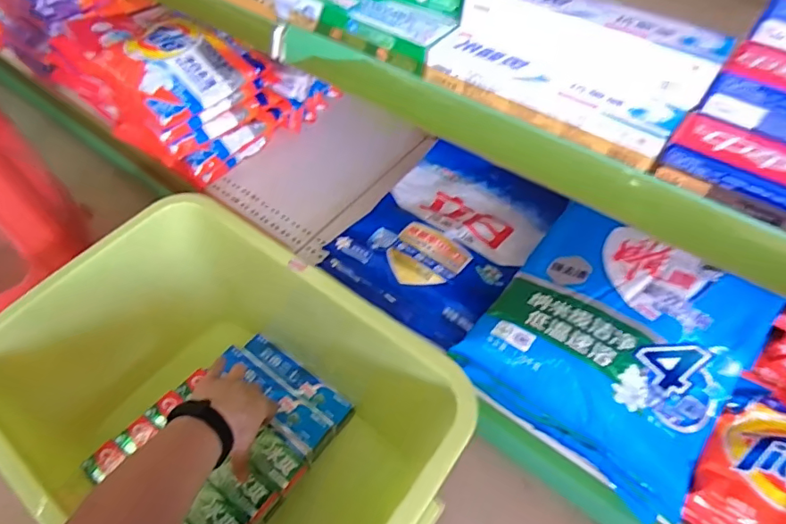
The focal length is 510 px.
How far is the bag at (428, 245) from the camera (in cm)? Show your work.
Endpoints: (490, 162), (382, 310)
True size ≈ 27.4 cm
Size in the image = √((490 - 382)² + (310 - 162)²) = 183 px
Distance = focal length · true size / size in the image = 510 · 27.4 / 183 = 76.4 cm
